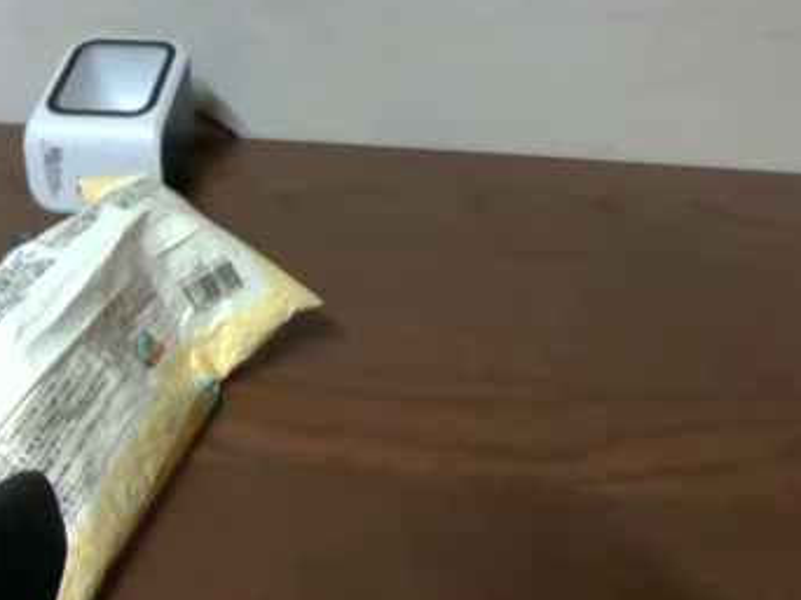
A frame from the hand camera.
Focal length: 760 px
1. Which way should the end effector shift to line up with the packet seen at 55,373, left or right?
left
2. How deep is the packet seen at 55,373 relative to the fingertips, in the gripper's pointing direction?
~0.16m
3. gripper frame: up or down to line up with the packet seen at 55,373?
down
